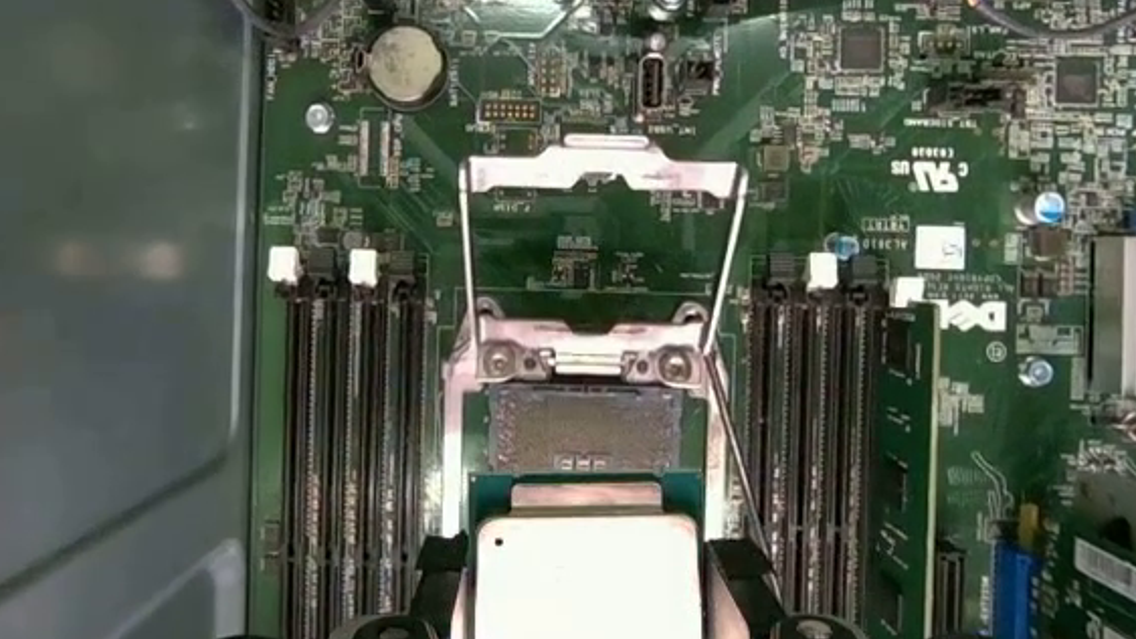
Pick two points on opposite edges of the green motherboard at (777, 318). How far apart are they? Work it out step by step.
Physical size ≈ 22.5 cm
Endpoints: (259, 305), (1089, 326)
Size in pixels = √((1089 − 259)² + (326 − 305)²) = 830 px
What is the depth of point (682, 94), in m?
0.216
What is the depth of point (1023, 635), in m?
0.203
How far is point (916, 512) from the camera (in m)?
0.186
